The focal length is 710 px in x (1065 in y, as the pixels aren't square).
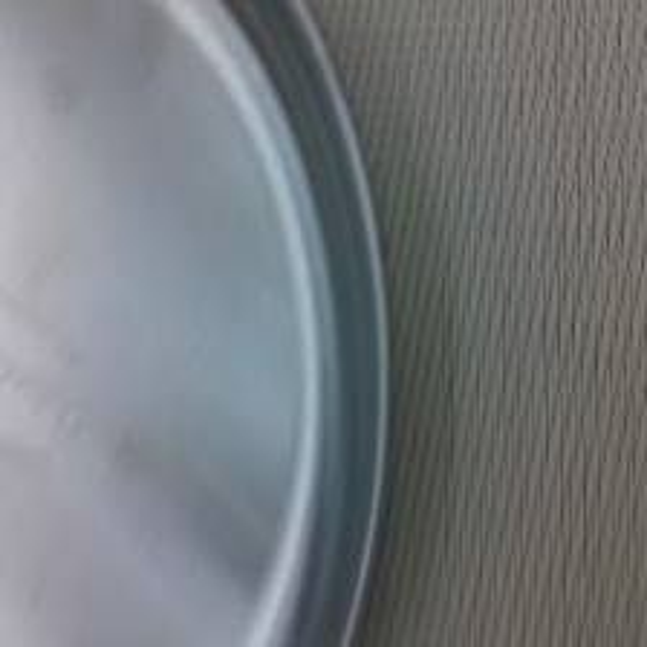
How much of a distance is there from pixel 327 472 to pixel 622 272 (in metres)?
0.067

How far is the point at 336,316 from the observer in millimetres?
151

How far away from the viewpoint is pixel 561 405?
0.147 meters

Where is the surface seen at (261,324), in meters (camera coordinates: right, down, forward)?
(-0.016, 0.000, 0.153)

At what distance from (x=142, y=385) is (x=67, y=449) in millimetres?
19

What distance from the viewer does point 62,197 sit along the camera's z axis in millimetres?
158

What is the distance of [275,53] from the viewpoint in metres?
0.150

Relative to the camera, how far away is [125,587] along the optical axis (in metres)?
0.154

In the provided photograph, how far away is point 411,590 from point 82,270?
0.085 metres

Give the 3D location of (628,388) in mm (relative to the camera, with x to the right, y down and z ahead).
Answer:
(60, 9, 146)

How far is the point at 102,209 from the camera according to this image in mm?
157

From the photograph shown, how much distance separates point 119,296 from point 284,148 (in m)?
0.042

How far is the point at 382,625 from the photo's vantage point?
0.148m

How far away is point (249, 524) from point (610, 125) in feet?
0.308

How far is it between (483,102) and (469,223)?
0.017m

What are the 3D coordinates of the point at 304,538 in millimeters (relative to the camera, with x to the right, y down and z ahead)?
(-6, 30, 150)

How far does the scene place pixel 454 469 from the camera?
0.149 meters

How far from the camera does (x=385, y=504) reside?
0.490 feet
